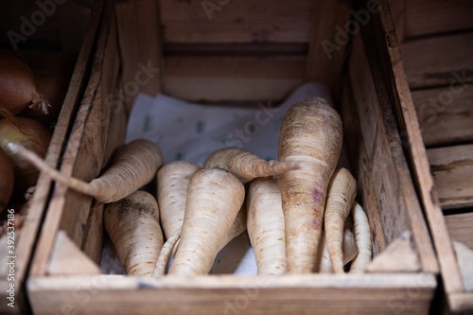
Operator: Depth check: is the onion at (51, 83) in front of the crate bottom board from the camera's point of view?
(A) Yes (B) No
Robot: B
Operator: For the log: distance between the crate bottom board at (232, 293) and the beige root vegetable at (309, 179)?
(A) 6.4 centimeters (B) 17.0 centimeters (C) 10.5 centimeters (D) 3.9 centimeters
Robot: B
Operator: How far is the beige root vegetable at (309, 179) from where the picture was taken?
(A) 194.6 centimeters (B) 127.2 centimeters (C) 83.2 centimeters
Robot: C
Operator: How far is pixel (69, 105) from where the picture was taken?
(A) 38.2 centimeters (B) 81.2 centimeters (C) 18.0 centimeters
Robot: B
Operator: Guess how far pixel (261, 219) is from the lens.
(A) 458.4 centimeters (B) 261.2 centimeters (C) 148.8 centimeters (D) 84.8 centimeters
Robot: D
Operator: I want to know how far pixel (134, 178) is from the onion at (51, 83).
(A) 12.9 centimeters (B) 3.3 centimeters (C) 6.6 centimeters
Robot: A
Operator: how far is it pixel (107, 11) to pixel (69, 105)
(A) 7.5 centimeters (B) 14.7 centimeters
Robot: B
Operator: What's the distance from my viewpoint to pixel (134, 178)?
(A) 154.2 centimeters (B) 27.7 centimeters (C) 87.0 centimeters (D) 49.1 centimeters
Robot: C
